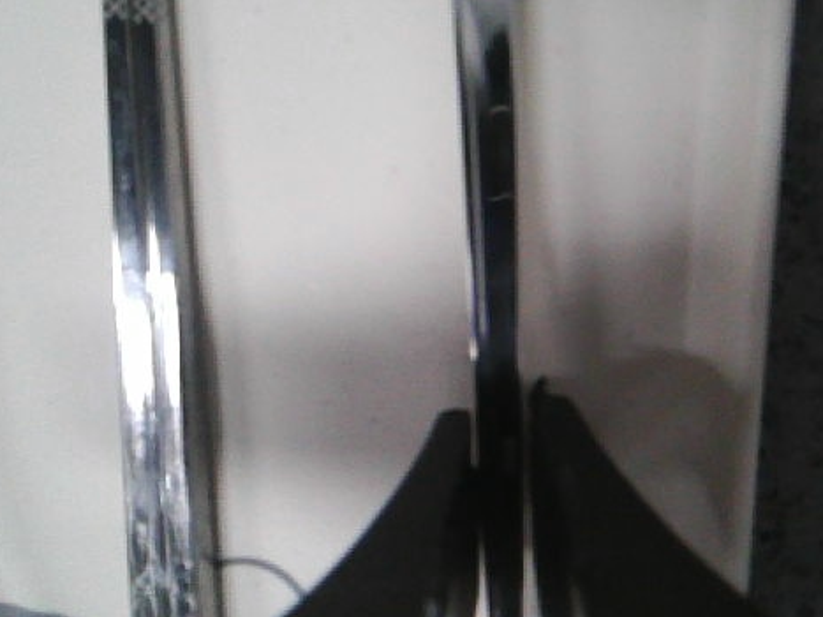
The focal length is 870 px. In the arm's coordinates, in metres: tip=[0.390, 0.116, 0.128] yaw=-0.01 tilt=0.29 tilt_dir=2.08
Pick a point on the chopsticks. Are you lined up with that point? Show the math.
Chopsticks: pixel (145, 219)
Where the gripper would land: (511, 470)
Error right in the image ≈ -0.054 m
Error up in the image ≈ 0.033 m
Image right, in the arm's axes = (cos(yaw), sin(yaw)) = (cos(-0.01), sin(-0.01)) = (1.000, -0.010)
Image up, in the arm's axes = (-sin(yaw), cos(yaw)) = (0.010, 1.000)
Move = error right × image right + error up × image up = -0.054 × (1.000, -0.010) + 0.033 × (0.010, 1.000) = (-0.054, 0.034) m
New position = tip + move = (0.390, 0.116) + (-0.054, 0.034) = (0.336, 0.150) m
Distance to move = √((-0.054)² + 0.034²) = 0.064 m
Lined up (within 0.02 m)? 0.064 ≥ 0.02, so no
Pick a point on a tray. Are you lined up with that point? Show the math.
Tray: pixel (339, 182)
Where the gripper would land: (511, 470)
Error right in the image ≈ -0.025 m
Error up in the image ≈ 0.039 m
Image right, in the arm's axes = (cos(yaw), sin(yaw)) = (cos(-0.01), sin(-0.01)) = (1.000, -0.010)
Image up, in the arm's axes = (-sin(yaw), cos(yaw)) = (0.010, 1.000)
Move = error right × image right + error up × image up = -0.025 × (1.000, -0.010) + 0.039 × (0.010, 1.000) = (-0.025, 0.039) m
New position = tip + move = (0.390, 0.116) + (-0.025, 0.039) = (0.365, 0.155) m
Distance to move = √((-0.025)² + 0.039²) = 0.046 m
Lined up (within 0.02 m)? 0.046 ≥ 0.02, so no
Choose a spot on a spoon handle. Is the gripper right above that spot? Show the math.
Spoon handle: pixel (481, 6)
Where the gripper would land: (511, 470)
Error right in the image ≈ -0.004 m
Error up in the image ≈ 0.062 m
Image right, in the arm's axes = (cos(yaw), sin(yaw)) = (cos(-0.01), sin(-0.01)) = (1.000, -0.010)
Image up, in the arm's axes = (-sin(yaw), cos(yaw)) = (0.010, 1.000)
Move = error right × image right + error up × image up = -0.004 × (1.000, -0.010) + 0.062 × (0.010, 1.000) = (-0.003, 0.062) m
New position = tip + move = (0.390, 0.116) + (-0.003, 0.062) = (0.387, 0.178) m
Distance to move = √((-0.003)² + 0.062²) = 0.062 m
Lined up (within 0.02 m)? 0.062 ≥ 0.02, so no
